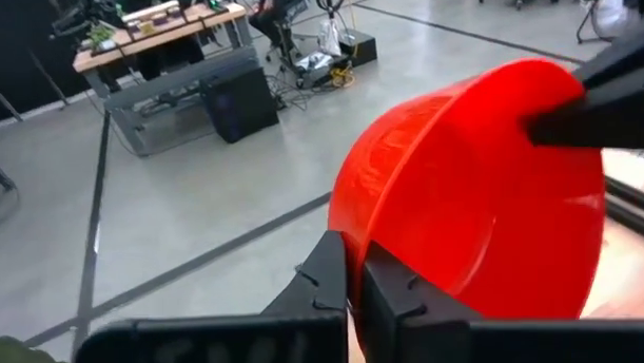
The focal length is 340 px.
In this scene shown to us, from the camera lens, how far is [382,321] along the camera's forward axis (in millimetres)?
70

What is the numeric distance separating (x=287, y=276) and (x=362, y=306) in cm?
152.4

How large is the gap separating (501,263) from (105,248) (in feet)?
7.220

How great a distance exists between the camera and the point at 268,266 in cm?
161.2

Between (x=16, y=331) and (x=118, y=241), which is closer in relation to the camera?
(x=16, y=331)

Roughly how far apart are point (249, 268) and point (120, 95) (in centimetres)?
159.2

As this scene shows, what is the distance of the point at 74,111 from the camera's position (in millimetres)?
3531

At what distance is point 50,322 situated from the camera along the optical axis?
5.197ft

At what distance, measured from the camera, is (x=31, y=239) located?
2.065m

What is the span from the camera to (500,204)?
0.513ft

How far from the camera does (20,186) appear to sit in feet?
8.402

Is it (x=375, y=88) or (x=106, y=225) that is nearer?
(x=106, y=225)

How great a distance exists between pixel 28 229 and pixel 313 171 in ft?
6.075

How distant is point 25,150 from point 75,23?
144.9cm

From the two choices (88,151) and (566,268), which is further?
(88,151)

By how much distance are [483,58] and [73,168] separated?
3366 mm

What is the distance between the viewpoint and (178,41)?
2489mm

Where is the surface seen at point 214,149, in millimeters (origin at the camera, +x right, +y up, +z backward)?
(-783, 234, -2489)

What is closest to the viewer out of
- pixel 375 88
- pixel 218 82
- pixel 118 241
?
pixel 118 241

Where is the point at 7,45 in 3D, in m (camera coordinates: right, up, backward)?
(-2.876, 1.240, -3.119)

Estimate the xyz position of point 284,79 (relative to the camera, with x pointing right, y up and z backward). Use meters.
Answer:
(-0.344, 0.921, -3.111)

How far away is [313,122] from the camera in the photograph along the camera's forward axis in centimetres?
252.5

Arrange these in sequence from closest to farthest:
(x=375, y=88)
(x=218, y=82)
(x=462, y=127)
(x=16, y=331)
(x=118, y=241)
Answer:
(x=462, y=127) → (x=16, y=331) → (x=118, y=241) → (x=218, y=82) → (x=375, y=88)
